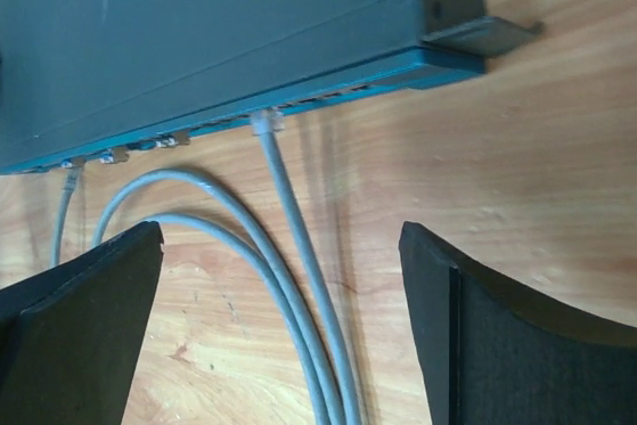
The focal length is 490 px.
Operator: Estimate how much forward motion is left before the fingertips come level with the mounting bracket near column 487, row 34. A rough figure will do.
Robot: 0.03 meters
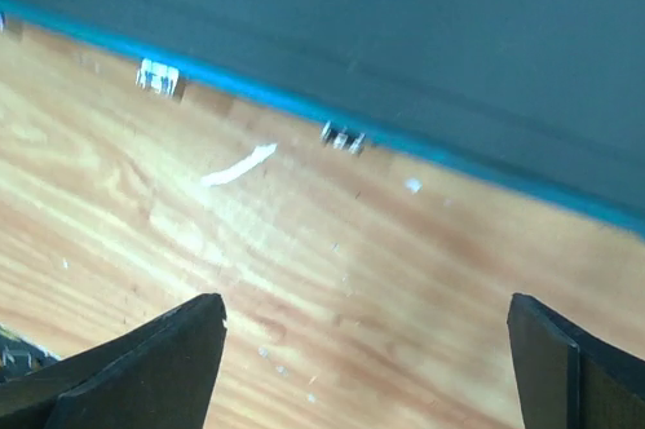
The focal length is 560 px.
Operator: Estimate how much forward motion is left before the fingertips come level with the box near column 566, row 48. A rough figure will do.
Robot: 0.08 meters
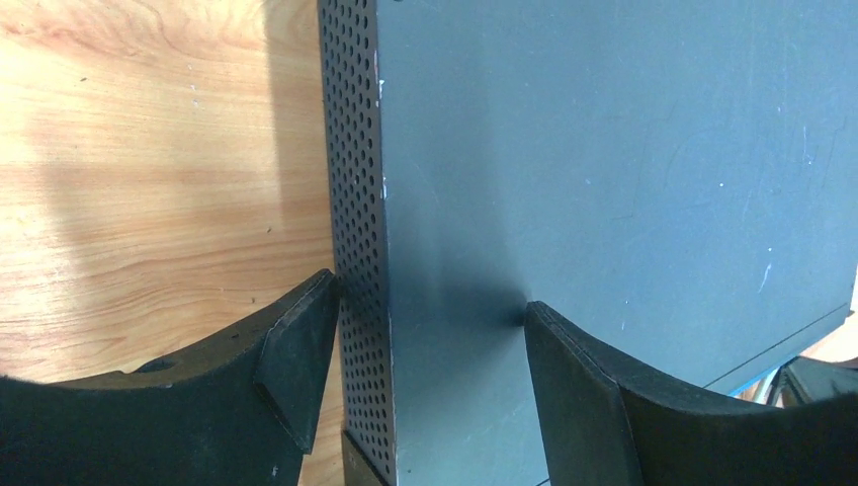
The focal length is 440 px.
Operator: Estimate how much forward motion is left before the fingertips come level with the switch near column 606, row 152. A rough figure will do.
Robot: 0.05 meters
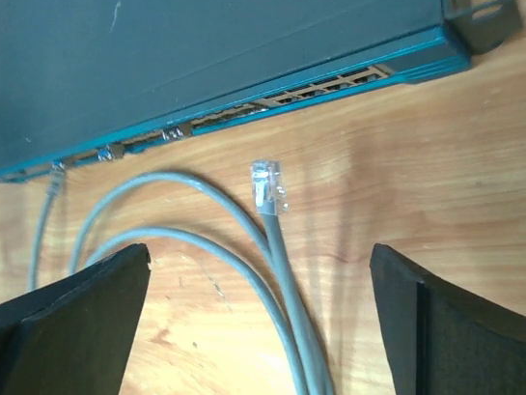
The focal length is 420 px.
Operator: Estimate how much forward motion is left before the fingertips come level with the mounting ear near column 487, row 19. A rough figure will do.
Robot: 0.05 meters
